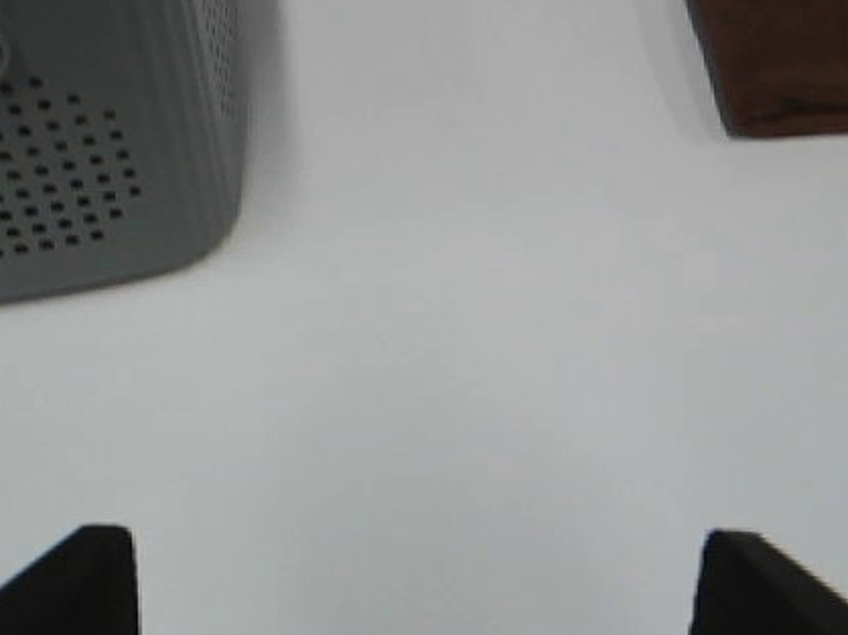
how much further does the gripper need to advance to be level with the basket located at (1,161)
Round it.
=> 0.29m along the approach axis.
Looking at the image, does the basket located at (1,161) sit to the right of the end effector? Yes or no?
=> No.
